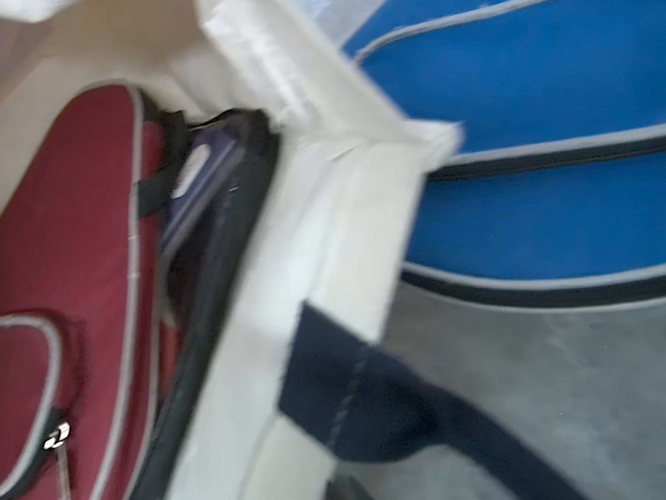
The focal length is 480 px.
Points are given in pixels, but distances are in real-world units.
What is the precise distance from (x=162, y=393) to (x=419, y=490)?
11.4 cm

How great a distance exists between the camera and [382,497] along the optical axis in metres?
0.215

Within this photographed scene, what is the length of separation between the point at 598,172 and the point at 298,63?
5.12 inches

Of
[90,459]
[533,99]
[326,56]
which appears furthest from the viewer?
[533,99]

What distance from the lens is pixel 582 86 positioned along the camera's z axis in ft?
0.767

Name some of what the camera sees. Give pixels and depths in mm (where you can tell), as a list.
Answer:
- bag (328,214)
- maroon case (46,282): 245 mm

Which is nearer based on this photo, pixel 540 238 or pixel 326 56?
pixel 326 56

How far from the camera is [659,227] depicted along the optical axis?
214 millimetres

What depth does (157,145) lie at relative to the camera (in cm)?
26.0

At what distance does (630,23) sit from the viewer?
9.41 inches

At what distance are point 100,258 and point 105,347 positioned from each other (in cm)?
4.6

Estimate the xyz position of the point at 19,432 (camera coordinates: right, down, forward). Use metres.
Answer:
(-0.151, 0.086, 0.206)

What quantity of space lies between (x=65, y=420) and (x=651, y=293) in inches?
9.46

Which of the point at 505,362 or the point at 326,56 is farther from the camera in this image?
the point at 505,362

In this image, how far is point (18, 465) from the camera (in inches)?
7.89

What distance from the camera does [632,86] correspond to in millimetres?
228

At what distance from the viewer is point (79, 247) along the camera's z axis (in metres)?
0.245

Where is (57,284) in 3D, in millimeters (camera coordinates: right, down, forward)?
(-153, 20, 242)
